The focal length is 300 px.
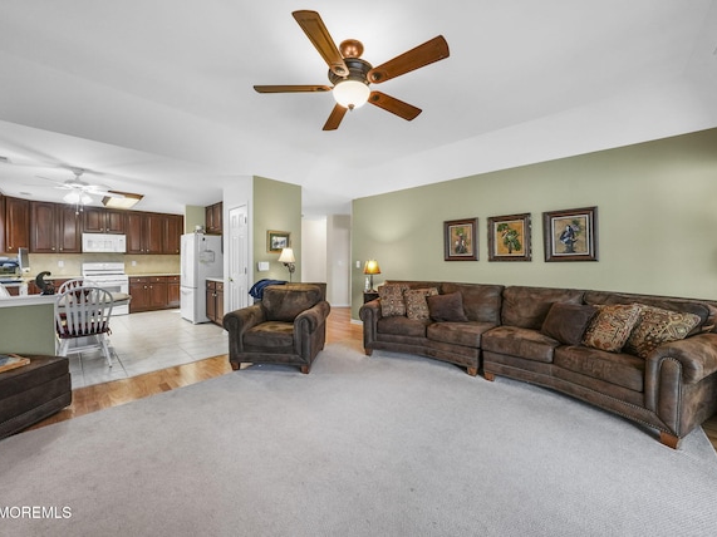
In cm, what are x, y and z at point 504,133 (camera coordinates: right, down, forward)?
(179, -167, 374)

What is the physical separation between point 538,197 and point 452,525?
3669mm

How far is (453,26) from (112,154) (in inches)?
163

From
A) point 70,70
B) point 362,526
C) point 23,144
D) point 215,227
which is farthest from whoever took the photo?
point 215,227

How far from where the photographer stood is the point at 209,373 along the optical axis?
3268 millimetres

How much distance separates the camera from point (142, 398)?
2641 millimetres

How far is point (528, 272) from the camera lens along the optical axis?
12.9 ft

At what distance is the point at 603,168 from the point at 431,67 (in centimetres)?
233

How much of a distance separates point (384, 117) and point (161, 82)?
2221mm

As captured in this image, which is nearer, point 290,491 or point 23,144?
point 290,491

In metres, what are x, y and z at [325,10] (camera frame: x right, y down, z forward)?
(-0.22, -1.68, 1.93)

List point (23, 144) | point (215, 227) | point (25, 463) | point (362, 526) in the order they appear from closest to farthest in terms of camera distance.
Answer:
point (362, 526) → point (25, 463) → point (23, 144) → point (215, 227)

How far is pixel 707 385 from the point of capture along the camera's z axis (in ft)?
7.49

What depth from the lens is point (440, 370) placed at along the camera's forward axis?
11.3ft

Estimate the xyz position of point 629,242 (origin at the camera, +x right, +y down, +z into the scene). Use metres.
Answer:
(2.87, -0.27, 3.26)

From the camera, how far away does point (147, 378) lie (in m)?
3.09

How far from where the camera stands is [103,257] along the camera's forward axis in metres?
6.79

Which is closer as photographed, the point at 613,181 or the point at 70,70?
the point at 70,70

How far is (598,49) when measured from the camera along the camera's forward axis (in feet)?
7.82

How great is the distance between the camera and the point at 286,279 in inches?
202

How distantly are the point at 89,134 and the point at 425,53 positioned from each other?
3.41 m

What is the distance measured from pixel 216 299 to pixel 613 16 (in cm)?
607

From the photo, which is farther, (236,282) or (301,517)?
(236,282)
